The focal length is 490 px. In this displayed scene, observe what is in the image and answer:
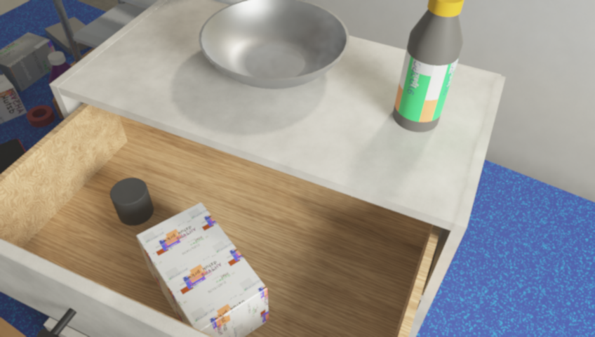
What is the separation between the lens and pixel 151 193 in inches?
24.66

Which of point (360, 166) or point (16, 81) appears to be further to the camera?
point (16, 81)

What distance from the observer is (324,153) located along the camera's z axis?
0.497 meters

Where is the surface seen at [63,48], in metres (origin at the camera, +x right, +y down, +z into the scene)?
(-0.630, -0.324, 1.315)

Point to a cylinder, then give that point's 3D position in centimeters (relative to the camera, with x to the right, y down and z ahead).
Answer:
(132, 201), at (-19.1, 3.8, 56.4)

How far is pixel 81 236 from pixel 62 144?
11.0 cm

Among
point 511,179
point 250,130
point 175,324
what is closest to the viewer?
point 175,324

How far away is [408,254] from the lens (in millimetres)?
572

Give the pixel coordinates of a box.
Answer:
(204, 274)

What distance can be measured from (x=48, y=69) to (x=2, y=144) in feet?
0.891

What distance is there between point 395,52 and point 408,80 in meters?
0.150

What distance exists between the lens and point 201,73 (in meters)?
0.584

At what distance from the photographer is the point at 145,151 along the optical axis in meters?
0.677

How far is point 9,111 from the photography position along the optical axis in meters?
1.117

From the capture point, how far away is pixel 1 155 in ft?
3.419

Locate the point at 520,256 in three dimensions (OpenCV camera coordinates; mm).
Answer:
(415, 163, 906)

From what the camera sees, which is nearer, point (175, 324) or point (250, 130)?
point (175, 324)

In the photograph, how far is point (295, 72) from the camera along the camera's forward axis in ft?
1.908

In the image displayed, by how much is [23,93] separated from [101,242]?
80.7 centimetres
